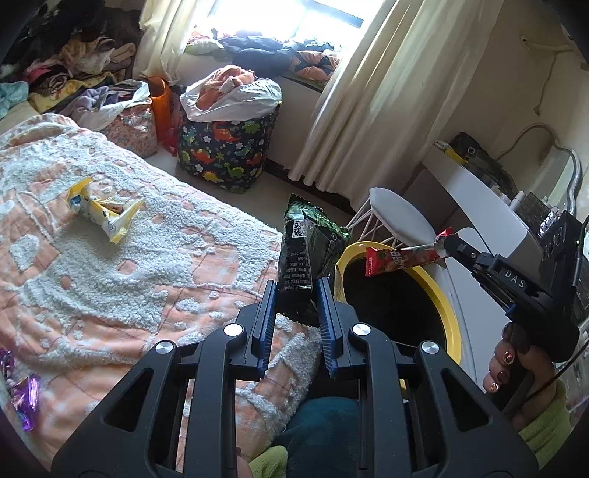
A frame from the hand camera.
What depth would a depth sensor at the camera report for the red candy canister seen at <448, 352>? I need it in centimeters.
No red candy canister in view, so I can't say.
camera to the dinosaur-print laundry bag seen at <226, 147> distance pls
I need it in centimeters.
99.5 centimetres
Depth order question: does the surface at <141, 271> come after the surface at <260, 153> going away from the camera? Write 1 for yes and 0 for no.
0
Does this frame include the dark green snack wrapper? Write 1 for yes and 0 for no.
1
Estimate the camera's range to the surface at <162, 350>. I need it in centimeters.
6.0 centimetres
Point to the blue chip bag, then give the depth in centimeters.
I don't see a blue chip bag.
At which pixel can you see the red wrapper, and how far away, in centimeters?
<401, 259>, 21.2 centimetres
